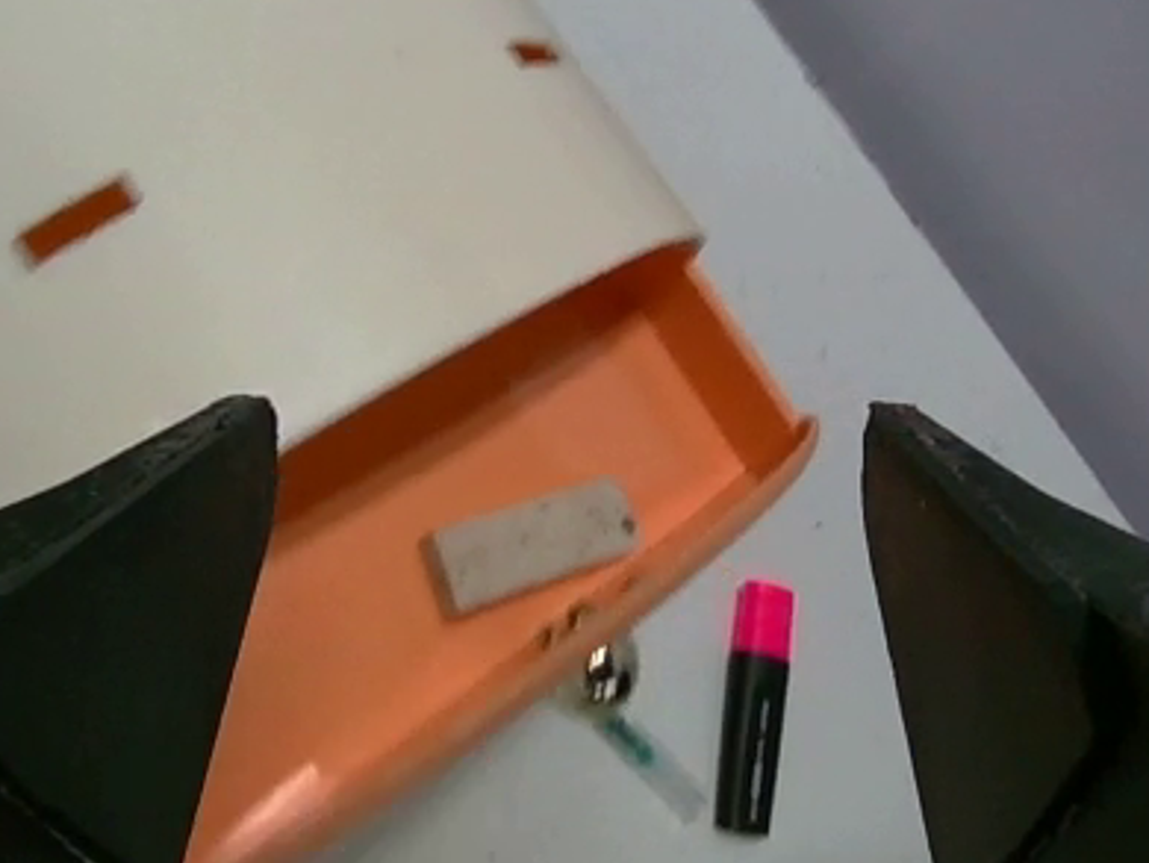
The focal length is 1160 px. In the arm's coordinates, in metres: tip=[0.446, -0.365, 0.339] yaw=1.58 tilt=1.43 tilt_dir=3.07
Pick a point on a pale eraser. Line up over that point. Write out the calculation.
Pale eraser: pixel (531, 543)
Going straight down, the gripper lands at: (152, 756)
Gap right in the image ≈ 0.056 m
Gap up in the image ≈ 0.032 m
Image right, in the arm's axes = (cos(yaw), sin(yaw)) = (cos(1.58), sin(1.58)) = (-0.009, 1.000)
Image up, in the arm's axes = (-sin(yaw), cos(yaw)) = (-1.000, -0.009)
Move = gap right * image right + gap up * image up = 0.056 * (-0.009, 1.000) + 0.032 * (-1.000, -0.009) = (-0.033, 0.056) m
Goal = tip + move = (0.446, -0.365) + (-0.033, 0.056) = (0.413, -0.309) m
Distance to move = sqrt((-0.033)^2 + 0.056^2) = 0.065 m
Lined up before the move (within 0.02 m)? 0.065 >= 0.02, so no
